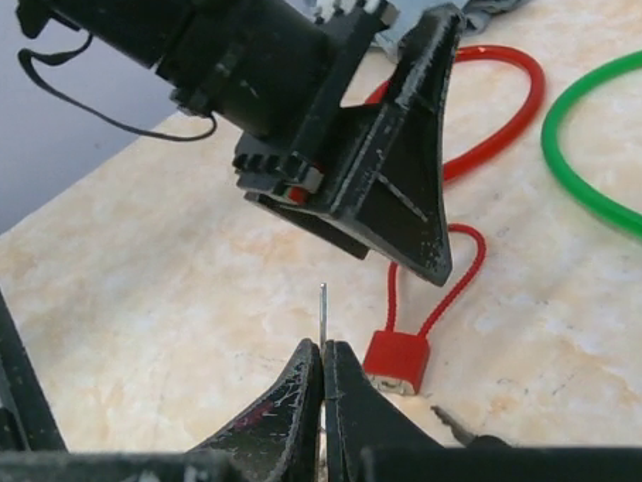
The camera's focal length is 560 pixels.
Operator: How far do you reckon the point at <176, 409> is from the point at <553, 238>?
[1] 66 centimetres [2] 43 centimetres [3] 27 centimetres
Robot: [3]
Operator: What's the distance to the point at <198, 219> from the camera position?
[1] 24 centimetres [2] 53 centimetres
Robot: [2]
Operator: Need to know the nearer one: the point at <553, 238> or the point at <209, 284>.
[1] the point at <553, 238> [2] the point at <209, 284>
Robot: [1]
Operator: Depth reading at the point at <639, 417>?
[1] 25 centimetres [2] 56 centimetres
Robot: [1]
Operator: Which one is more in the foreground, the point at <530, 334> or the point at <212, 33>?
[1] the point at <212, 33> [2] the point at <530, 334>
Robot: [1]
